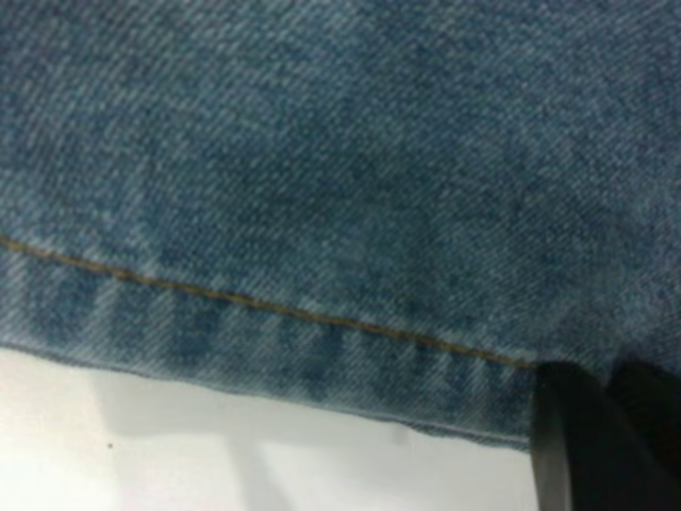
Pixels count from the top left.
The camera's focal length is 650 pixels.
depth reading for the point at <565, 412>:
11 centimeters
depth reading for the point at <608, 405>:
11 centimeters
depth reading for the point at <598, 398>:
11 centimeters
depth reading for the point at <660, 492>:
8 centimeters
